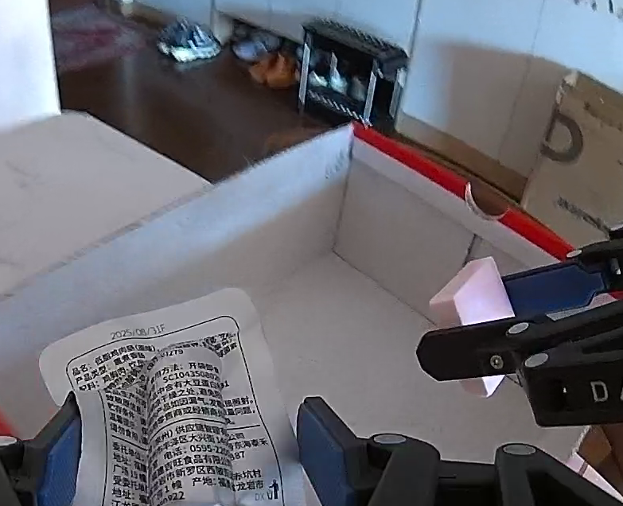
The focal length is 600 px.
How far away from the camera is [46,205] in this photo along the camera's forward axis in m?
0.424

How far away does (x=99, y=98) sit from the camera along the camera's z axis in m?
2.077

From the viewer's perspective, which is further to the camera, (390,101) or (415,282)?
(390,101)

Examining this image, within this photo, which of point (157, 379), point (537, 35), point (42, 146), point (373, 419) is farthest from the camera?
point (537, 35)

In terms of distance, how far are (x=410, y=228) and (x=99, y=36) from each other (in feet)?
8.526

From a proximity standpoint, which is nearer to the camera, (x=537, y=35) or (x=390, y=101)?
(x=537, y=35)

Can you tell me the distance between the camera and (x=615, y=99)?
55.47 inches

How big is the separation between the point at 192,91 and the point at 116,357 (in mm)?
2210

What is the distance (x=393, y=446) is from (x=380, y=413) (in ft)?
0.805

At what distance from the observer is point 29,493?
0.081 metres

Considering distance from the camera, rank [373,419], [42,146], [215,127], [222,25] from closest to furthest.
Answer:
[373,419]
[42,146]
[215,127]
[222,25]

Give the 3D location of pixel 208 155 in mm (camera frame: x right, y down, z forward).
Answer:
(-328, -315, 1875)

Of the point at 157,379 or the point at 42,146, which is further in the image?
the point at 42,146

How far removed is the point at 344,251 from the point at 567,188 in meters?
1.397

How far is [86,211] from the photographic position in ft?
1.392

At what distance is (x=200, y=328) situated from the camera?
142 millimetres

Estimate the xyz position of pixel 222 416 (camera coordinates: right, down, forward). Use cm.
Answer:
(-1.9, 3.7, 12.8)

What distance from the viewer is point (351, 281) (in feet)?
1.323

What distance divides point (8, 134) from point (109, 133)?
0.329 feet

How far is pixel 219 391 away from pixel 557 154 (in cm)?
166.0

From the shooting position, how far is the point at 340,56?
2.062 meters

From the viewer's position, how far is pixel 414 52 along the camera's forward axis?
1.956 m

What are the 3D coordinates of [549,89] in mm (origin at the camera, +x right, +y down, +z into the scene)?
(742, -489, 1663)
